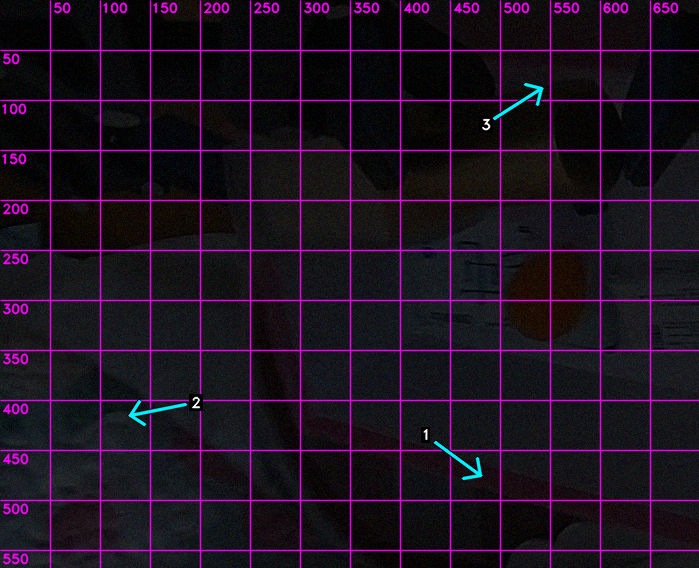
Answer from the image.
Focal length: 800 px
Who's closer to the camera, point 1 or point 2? Looks like point 1.
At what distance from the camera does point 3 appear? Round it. About 14 cm.
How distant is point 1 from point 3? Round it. I get 25 cm.
